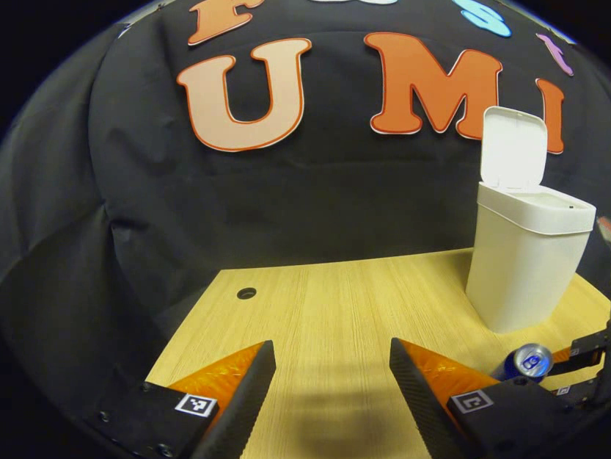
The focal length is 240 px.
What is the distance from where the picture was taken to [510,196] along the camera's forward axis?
248mm

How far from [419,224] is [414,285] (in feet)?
0.576

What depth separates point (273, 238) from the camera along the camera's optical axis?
1.795 ft

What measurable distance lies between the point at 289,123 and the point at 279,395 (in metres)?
0.528

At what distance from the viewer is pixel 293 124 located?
425 mm

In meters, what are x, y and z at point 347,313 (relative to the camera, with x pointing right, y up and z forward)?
(0.077, -0.179, 0.411)

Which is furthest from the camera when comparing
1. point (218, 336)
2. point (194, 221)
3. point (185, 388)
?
point (194, 221)

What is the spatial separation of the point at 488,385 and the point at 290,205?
48.5cm

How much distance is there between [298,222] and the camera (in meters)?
0.527

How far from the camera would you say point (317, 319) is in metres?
0.403

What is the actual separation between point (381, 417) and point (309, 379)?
0.406 ft

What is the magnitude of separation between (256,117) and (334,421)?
0.584 m

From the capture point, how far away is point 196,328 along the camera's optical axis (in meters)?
0.402

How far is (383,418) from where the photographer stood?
0.192 meters

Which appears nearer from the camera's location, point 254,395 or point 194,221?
point 254,395

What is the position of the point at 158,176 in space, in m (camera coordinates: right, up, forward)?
(-0.345, 0.143, 0.459)

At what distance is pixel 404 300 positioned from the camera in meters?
0.421

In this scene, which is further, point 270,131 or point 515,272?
point 270,131

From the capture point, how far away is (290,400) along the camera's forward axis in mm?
239

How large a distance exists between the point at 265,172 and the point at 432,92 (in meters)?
0.420

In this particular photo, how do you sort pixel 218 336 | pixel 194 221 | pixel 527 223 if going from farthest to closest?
1. pixel 194 221
2. pixel 218 336
3. pixel 527 223

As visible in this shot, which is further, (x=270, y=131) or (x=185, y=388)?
(x=270, y=131)

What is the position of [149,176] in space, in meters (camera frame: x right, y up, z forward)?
(-0.367, 0.145, 0.453)
